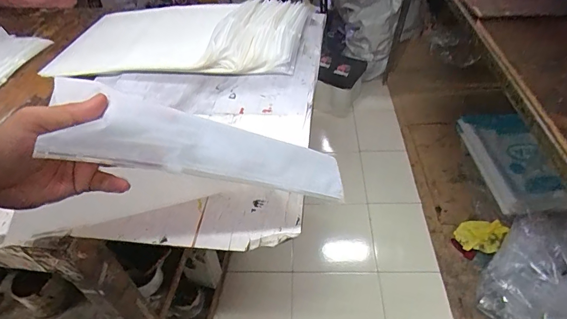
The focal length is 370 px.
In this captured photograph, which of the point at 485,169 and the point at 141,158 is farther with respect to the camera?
the point at 485,169

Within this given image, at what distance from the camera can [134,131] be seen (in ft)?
1.017

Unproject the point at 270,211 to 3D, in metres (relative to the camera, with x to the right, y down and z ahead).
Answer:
(-0.018, 0.072, 0.513)

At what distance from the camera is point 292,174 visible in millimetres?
385

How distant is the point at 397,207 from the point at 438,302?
0.395 m

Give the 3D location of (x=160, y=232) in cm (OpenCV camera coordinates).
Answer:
(-16.2, 9.6, 49.2)

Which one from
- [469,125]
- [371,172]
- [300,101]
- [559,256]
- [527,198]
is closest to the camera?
[300,101]

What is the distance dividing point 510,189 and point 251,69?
42.00 inches

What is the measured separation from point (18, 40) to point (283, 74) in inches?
28.12

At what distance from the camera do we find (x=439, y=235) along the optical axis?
1322mm

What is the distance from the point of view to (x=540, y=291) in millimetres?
1027

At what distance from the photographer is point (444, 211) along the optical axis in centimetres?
135.2

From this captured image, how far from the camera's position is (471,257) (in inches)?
47.83

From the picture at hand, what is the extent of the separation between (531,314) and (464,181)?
1.593 feet

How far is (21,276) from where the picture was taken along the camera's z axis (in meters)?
0.719

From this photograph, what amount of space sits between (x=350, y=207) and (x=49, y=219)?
1.133 metres

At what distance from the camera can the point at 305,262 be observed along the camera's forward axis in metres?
1.560

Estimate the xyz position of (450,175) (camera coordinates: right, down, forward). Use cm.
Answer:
(62.5, 5.9, 139.9)

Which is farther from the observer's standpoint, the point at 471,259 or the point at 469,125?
the point at 469,125

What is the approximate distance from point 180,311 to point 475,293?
2.914 ft

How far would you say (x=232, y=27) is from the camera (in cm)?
78.9

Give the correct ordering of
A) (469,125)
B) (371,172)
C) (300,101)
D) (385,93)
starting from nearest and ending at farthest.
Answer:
(300,101) → (469,125) → (371,172) → (385,93)

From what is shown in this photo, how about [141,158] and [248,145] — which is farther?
[248,145]
